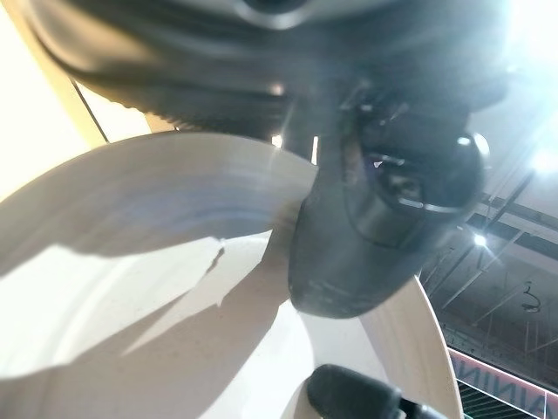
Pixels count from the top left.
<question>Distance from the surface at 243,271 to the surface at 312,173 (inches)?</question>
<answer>about 1.8 in</answer>
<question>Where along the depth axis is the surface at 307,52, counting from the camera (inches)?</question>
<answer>about 2.0 in</answer>
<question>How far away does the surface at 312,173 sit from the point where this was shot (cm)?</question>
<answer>about 9.2 cm</answer>
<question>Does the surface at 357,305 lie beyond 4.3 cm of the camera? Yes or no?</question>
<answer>yes</answer>
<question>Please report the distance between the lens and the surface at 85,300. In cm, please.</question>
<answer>about 7.4 cm</answer>
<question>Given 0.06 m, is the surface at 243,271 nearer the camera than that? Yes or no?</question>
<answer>no</answer>
